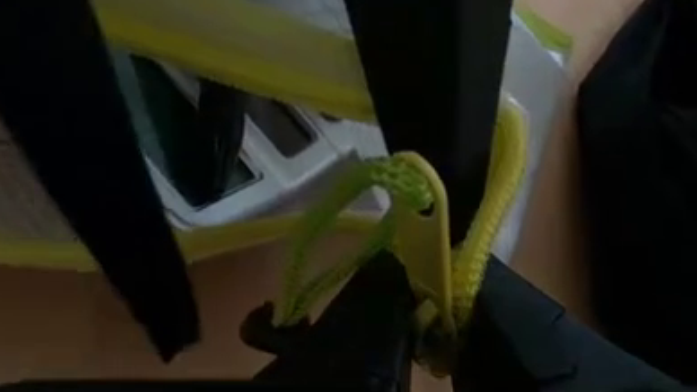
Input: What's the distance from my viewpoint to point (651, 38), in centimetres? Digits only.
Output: 23.3
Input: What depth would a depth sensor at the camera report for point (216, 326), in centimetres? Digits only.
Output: 15.3
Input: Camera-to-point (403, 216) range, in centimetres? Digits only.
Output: 8.7
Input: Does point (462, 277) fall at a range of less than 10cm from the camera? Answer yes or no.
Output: Yes
